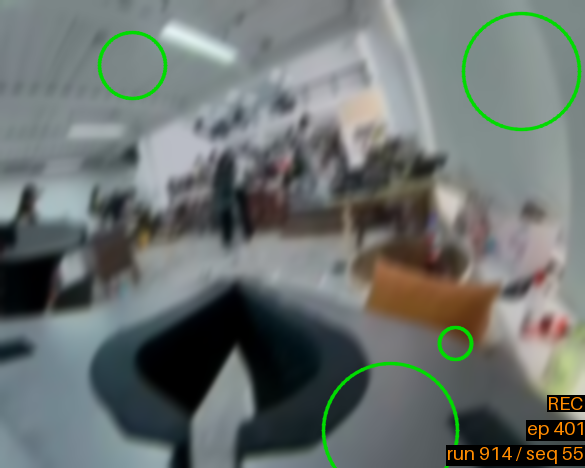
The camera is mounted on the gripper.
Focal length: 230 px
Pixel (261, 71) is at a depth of 10 ft.
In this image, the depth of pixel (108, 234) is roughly 7 ft.
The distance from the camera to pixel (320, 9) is 7 ft.
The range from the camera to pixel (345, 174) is 5 ft.
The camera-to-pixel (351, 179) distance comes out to 5 ft.
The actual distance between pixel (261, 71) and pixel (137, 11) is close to 7 ft.
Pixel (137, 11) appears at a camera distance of 4 ft.
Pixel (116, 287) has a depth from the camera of 7 ft.
